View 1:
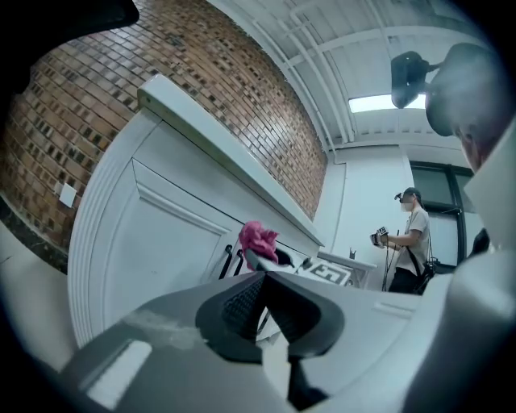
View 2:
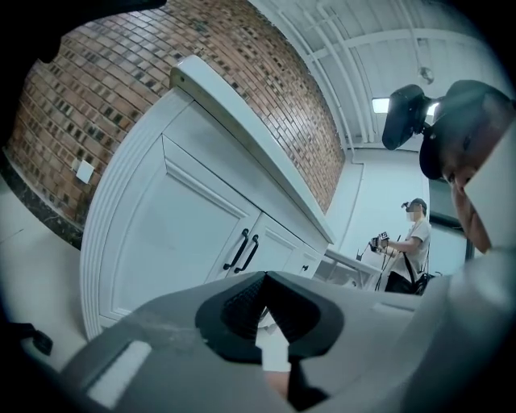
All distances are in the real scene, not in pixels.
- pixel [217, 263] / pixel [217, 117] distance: 32.8cm.
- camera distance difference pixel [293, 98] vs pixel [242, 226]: 59.0cm.
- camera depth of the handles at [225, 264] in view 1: 27.0cm.
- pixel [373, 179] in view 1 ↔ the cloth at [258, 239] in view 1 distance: 218.0cm.
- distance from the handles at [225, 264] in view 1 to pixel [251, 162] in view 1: 24.8cm.
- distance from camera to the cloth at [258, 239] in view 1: 23.0cm.
